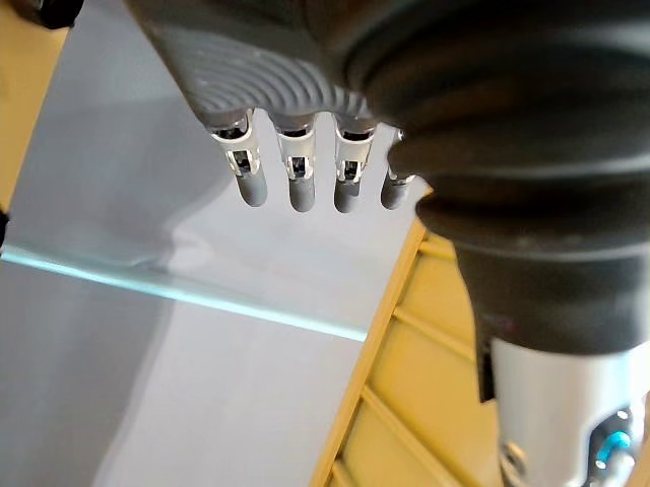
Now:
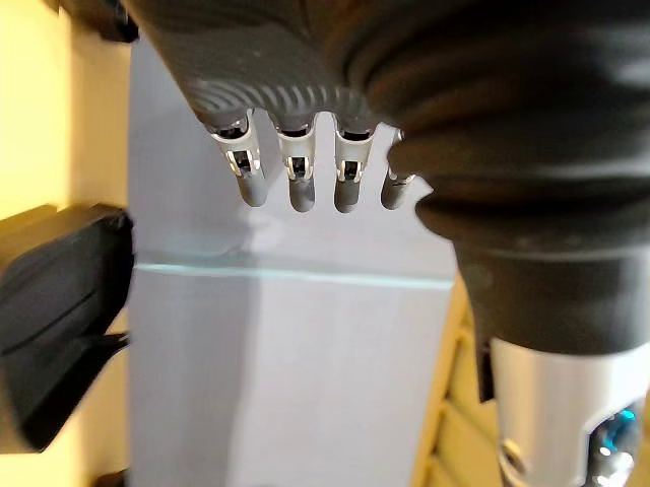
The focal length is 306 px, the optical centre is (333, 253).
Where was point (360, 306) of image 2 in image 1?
[276, 345]
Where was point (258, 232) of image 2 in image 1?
[180, 250]
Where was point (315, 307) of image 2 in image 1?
[227, 340]
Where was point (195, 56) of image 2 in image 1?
on the gripper
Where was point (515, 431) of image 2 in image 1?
on the gripper
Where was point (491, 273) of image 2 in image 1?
on the gripper
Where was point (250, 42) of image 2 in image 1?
on the gripper
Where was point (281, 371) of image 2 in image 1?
[174, 407]
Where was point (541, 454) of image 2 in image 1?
on the gripper
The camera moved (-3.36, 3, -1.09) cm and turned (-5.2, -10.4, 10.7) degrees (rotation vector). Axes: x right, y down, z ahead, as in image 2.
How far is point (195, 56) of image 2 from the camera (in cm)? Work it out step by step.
In image 1: it moves with the camera, so can't triangulate
Estimated depth ≈ 7.0 cm
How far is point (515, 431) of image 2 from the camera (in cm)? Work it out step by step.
In image 1: it moves with the camera, so can't triangulate
Estimated depth ≈ 6.5 cm
